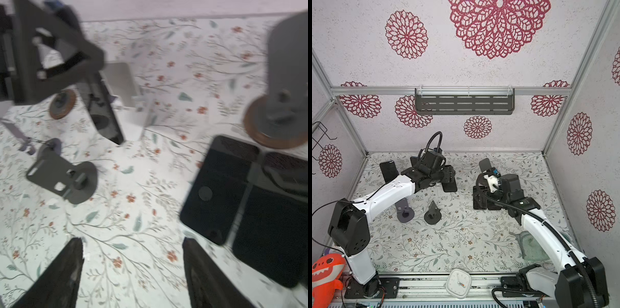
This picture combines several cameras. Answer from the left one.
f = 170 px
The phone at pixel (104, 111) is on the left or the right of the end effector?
left
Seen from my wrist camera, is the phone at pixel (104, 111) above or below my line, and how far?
3.4 cm up
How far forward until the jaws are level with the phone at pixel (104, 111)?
13.8 cm
